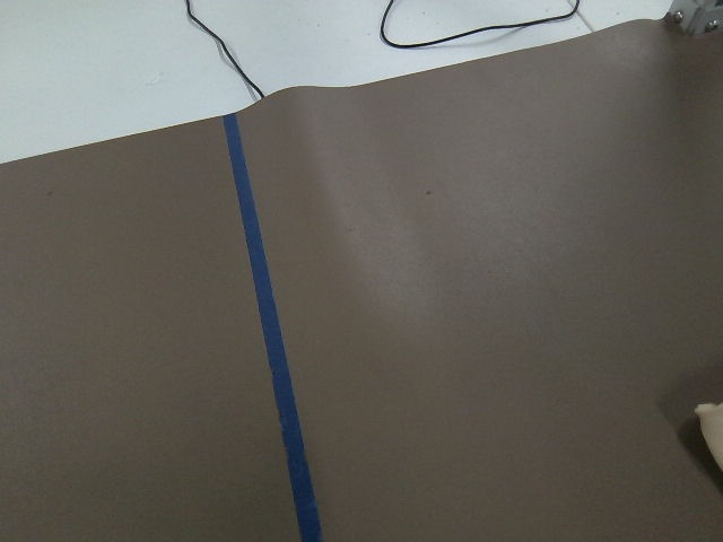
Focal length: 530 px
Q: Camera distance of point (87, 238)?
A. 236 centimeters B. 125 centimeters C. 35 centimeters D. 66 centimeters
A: C
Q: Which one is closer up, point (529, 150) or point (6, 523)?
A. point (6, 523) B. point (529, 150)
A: A
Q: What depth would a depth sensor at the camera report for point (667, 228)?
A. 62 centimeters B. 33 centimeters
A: B
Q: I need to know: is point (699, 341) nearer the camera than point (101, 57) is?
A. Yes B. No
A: A
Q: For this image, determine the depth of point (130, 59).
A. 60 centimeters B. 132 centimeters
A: A
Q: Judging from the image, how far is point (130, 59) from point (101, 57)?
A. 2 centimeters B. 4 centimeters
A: B
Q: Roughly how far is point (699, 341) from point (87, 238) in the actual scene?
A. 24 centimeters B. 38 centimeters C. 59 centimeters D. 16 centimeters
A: B
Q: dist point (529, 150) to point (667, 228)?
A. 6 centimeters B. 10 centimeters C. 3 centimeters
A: B
